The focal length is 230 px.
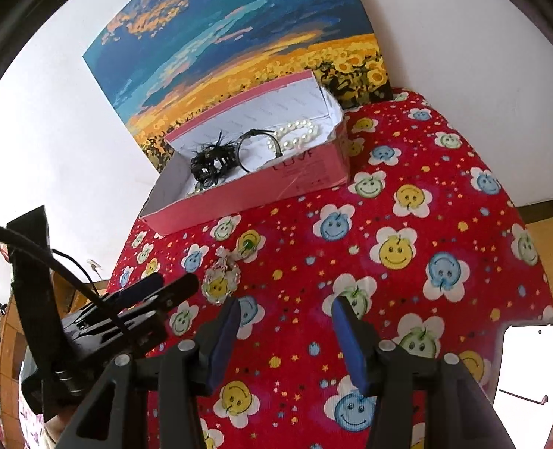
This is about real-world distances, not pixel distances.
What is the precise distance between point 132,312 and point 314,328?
0.127m

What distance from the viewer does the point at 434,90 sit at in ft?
0.959

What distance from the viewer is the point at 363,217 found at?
187 millimetres

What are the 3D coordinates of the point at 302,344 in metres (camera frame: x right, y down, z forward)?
(0.017, 0.083, 0.142)

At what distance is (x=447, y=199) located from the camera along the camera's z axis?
0.513ft

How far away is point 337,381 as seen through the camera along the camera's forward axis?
4.50 inches

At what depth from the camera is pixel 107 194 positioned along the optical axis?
2.028 feet

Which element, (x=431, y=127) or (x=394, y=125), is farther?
(x=394, y=125)

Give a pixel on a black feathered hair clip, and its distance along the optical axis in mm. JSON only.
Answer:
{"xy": [210, 160], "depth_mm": 317}

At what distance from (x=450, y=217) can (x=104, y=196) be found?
887 millimetres

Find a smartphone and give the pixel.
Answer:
[534,358]

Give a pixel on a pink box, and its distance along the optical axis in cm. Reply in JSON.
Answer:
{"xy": [284, 187], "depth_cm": 22.7}

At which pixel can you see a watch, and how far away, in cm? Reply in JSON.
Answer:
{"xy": [255, 149], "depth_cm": 34.4}

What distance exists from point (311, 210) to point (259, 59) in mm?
263

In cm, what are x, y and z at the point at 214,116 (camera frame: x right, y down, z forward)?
(-9.9, -17.5, 32.9)

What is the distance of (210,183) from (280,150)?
0.386 ft

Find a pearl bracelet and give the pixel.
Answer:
(296, 132)

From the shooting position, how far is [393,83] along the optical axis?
31.6 centimetres

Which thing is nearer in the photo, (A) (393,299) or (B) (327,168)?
(A) (393,299)

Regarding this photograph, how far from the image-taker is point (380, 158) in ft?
0.724

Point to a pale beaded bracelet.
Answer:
(221, 276)

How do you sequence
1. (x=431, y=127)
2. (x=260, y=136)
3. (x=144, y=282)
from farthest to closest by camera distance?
(x=260, y=136) → (x=431, y=127) → (x=144, y=282)

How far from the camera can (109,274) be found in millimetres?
1146
